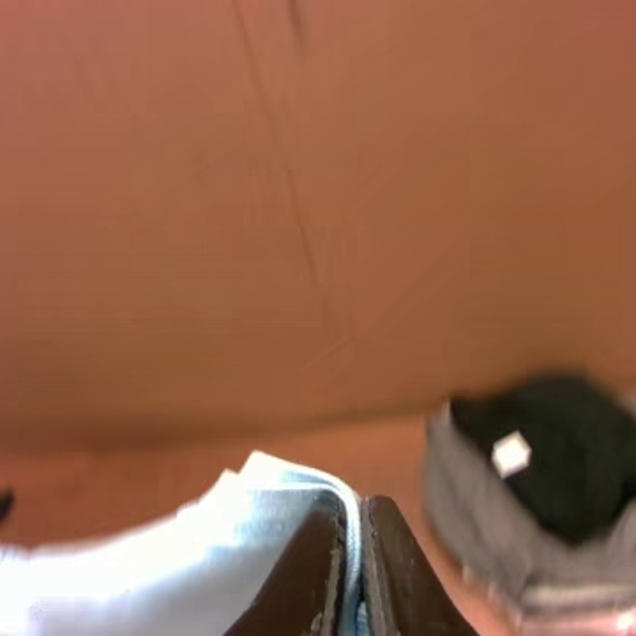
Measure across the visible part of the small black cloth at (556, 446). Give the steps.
Actual span ≈ 15.5 cm
Edges: (510, 487), (612, 399)
Apparent span = √((612 - 510)² + (487 - 399)²) = 135 px
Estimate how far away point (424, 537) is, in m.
0.70
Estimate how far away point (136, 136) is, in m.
0.56
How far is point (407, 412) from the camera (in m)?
0.85
